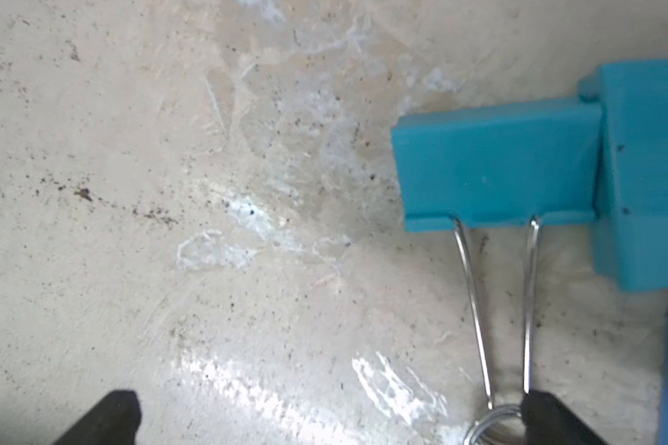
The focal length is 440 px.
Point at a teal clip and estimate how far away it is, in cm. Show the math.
Position in the image: (496, 164)
Edges: (397, 170), (598, 159)
Size in pixels = √((598 - 397)² + (170 - 159)²) = 201 px
Real size ≈ 5.0 cm
Distance = focal length × real size / size in pixels = 440 × 5.0 / 201 = 10.9 cm
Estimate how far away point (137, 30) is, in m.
0.17
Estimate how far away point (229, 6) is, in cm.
15.7
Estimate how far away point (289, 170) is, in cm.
15.1
